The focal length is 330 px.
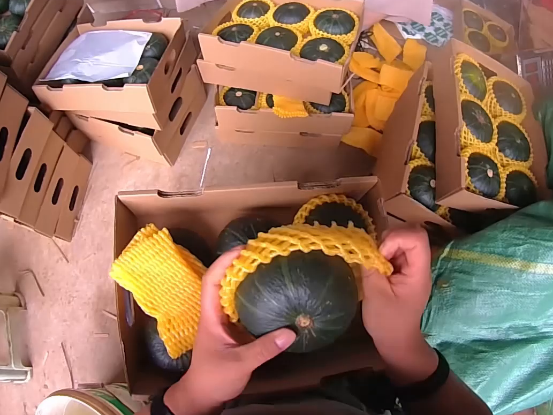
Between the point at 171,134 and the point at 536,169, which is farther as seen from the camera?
the point at 171,134

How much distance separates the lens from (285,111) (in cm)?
71.4

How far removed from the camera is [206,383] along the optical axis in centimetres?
24.5

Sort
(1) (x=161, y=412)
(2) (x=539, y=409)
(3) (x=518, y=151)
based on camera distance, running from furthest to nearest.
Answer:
(2) (x=539, y=409) > (3) (x=518, y=151) > (1) (x=161, y=412)

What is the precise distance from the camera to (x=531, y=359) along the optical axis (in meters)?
0.42

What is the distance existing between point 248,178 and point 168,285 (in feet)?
1.93

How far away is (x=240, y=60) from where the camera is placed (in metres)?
0.69

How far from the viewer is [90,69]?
2.038 feet

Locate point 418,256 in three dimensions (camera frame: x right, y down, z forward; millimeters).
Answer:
(115, 42, 251)

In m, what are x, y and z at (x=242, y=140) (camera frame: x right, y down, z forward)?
(-0.091, -0.179, 0.870)

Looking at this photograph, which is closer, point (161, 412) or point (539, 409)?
point (161, 412)

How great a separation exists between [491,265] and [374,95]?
62.8 cm

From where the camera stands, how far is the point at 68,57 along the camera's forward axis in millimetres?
650

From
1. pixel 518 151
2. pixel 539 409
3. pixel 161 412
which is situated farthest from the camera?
pixel 539 409

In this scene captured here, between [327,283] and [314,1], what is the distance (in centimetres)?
74.5

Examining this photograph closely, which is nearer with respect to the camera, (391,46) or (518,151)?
(518,151)

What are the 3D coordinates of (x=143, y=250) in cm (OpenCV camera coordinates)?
(-15.1, 5.1, 35.2)

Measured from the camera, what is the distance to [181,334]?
336 mm

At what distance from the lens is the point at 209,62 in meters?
0.72

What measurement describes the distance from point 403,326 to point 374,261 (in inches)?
2.68

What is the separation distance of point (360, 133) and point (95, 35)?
78.6 centimetres

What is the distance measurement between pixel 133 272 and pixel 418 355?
309 mm

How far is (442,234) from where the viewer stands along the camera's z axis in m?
0.58
